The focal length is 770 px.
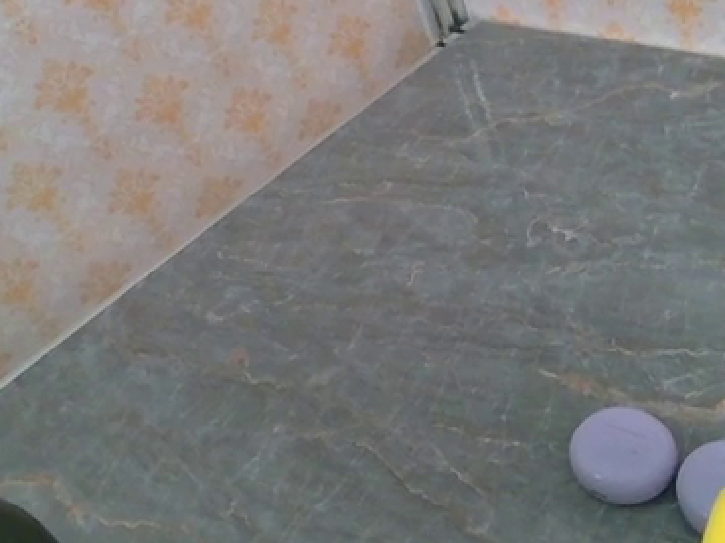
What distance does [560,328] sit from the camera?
1.565ft

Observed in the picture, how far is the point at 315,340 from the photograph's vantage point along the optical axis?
0.546 metres

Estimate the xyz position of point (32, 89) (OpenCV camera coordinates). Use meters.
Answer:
(-0.287, -0.158, 0.647)

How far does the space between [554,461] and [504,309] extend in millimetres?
117

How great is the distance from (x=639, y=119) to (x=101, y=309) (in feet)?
1.606

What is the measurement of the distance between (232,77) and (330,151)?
0.131m

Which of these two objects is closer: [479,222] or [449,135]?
[479,222]

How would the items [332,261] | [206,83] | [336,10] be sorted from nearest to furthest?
[332,261] → [206,83] → [336,10]

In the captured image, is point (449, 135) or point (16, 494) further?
point (449, 135)

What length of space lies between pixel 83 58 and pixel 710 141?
1.686 ft

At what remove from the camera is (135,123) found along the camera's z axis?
0.715m

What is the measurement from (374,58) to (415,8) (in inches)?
2.98

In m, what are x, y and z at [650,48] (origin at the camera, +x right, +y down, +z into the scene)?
(0.244, -0.190, 0.660)

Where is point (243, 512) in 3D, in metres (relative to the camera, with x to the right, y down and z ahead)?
(-0.071, 0.142, 0.460)

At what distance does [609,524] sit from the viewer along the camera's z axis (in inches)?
14.99

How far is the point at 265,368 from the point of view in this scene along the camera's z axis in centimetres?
54.3

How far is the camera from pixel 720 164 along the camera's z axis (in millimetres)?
528

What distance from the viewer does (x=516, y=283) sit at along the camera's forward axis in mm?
517

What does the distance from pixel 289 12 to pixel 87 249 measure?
1.019 ft

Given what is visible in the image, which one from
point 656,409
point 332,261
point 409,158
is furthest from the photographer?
point 409,158

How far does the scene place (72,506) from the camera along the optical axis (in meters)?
0.512

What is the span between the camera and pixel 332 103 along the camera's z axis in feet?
2.757

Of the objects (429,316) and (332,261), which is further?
(332,261)
